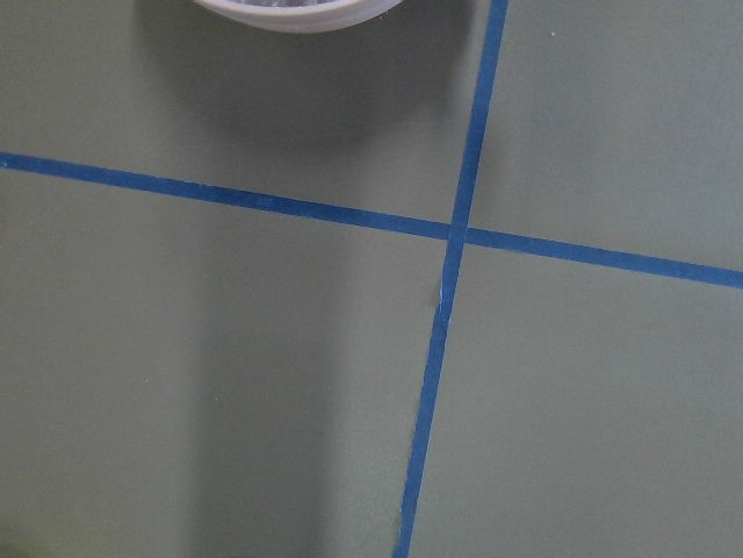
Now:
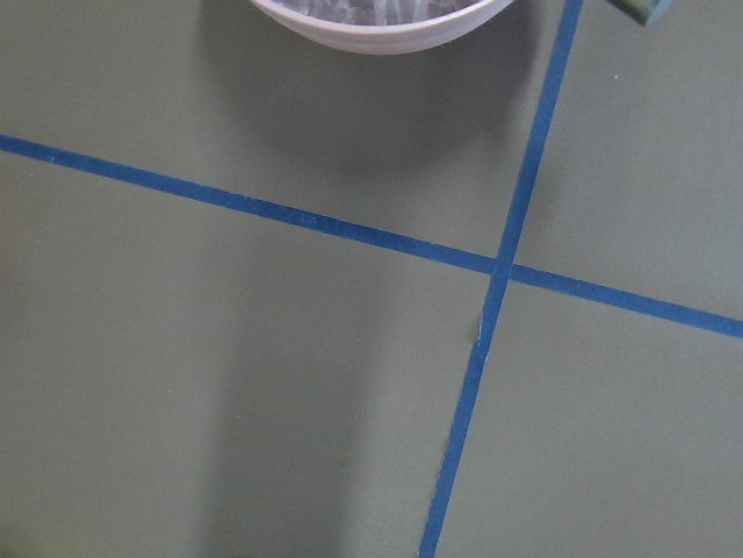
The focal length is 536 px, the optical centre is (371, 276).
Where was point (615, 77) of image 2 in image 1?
[553, 34]
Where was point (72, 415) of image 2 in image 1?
[55, 413]
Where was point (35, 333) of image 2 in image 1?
[9, 337]
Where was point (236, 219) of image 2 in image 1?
[194, 207]
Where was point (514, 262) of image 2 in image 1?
[469, 225]
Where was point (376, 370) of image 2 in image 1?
[345, 342]
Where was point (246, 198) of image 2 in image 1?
[202, 186]
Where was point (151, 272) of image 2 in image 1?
[116, 267]
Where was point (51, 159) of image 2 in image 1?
[4, 164]
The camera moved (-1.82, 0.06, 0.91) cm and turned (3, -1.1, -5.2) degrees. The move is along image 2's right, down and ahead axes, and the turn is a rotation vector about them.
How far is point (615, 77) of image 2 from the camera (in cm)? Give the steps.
Match in image 1: (553, 34)
Lens distortion: small
Without the rotation = (553, 34) rotated by (-3, 1.1, 5.2) degrees = (580, 83)
Disparity in x = 580 - 615 = -35 px
Pixels from centre = 580 - 371 = 209 px
Depth = (focal length * move right - pixels from centre * move ahead) / disparity = (536 * (-1.82) - 209 * 0.91) / (-35) = (-975.52 - 190.19) / (-35) = -1165.71 / (-35) = 33.3 cm
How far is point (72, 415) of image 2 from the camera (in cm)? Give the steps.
Match in image 1: (55, 413)
Lens distortion: small
Without the rotation = (55, 413) rotated by (-3, 1.1, 5.2) degrees = (52, 413)
Disparity in x = 52 - 72 = -20 px
Pixels from centre = 52 - 371 = -319 px
Depth = (focal length * move right - pixels from centre * move ahead) / disparity = (536 * (-1.82) - (-319) * 0.91) / (-20) = (-975.52 - (-290.29)) / (-20) = -685.23 / (-20) = 34.3 cm
